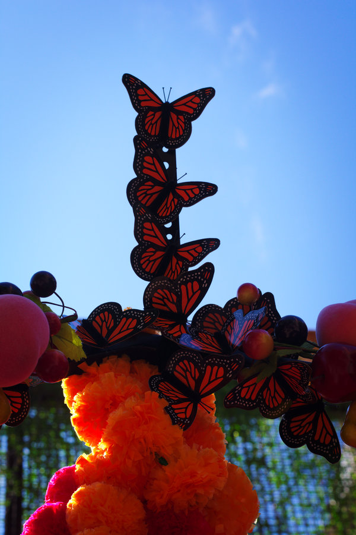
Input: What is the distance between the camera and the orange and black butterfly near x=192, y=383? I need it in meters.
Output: About 0.855 meters.
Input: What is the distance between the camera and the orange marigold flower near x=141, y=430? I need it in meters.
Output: About 0.842 meters.
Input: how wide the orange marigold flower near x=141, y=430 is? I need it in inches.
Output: About 3.3 inches.
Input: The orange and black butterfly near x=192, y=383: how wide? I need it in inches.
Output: About 3.6 inches.
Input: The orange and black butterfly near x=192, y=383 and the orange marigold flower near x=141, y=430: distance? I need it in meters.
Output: About 0.075 meters.
